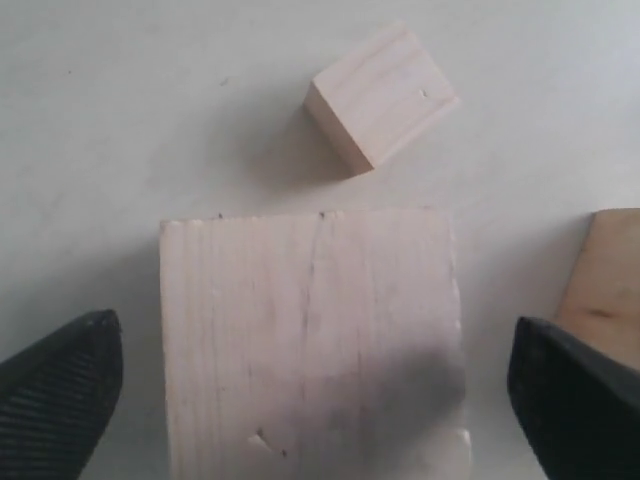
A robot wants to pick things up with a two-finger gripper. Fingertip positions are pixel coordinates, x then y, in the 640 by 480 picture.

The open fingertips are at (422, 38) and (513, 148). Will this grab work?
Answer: No

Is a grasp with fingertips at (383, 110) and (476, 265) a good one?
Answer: No

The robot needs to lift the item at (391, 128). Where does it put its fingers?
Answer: [[359, 216], [383, 6]]

